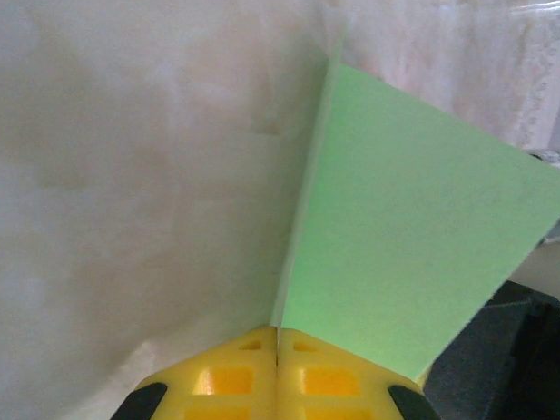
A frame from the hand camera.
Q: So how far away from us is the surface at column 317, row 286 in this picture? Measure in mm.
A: 129 millimetres.
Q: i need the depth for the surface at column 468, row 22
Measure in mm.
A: 205 millimetres.
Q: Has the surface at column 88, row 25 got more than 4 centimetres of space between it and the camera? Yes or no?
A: Yes.
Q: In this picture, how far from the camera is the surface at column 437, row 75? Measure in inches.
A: 7.4 inches.
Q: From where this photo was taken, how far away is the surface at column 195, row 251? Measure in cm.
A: 9.6 centimetres.
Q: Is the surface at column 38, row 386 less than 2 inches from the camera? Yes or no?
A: No.
